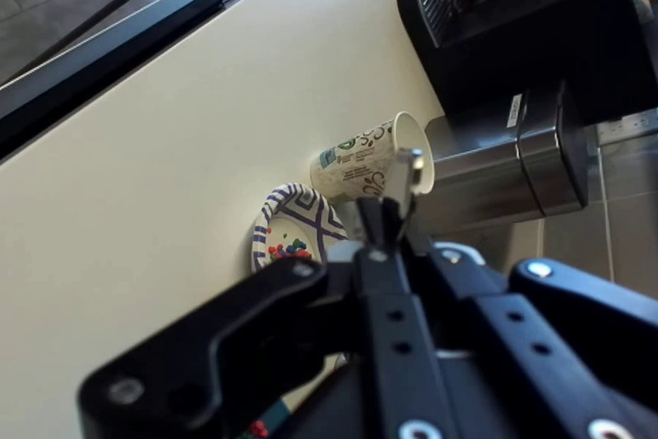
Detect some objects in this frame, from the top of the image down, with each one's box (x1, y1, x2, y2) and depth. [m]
1. white paper cup: [310, 112, 435, 204]; 0.547 m
2. patterned paper plate: [251, 183, 347, 272]; 0.534 m

